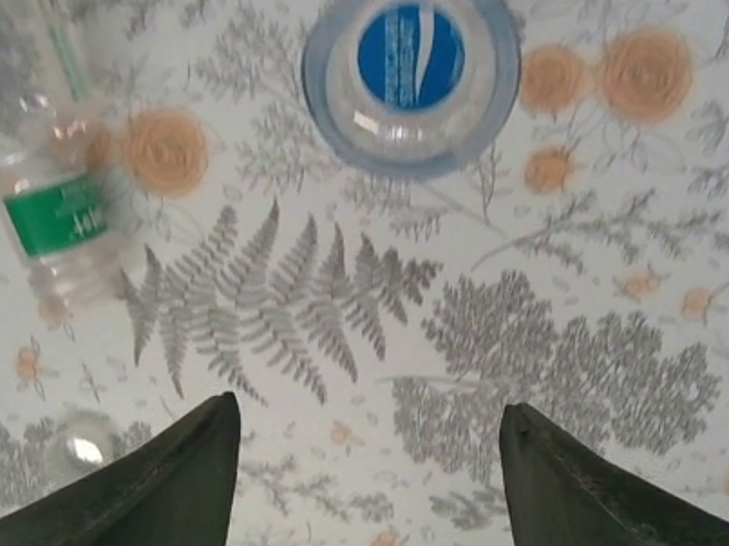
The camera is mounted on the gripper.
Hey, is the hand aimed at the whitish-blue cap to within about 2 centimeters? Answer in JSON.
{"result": false}
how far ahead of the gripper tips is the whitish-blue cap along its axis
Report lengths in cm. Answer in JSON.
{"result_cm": 8.1}
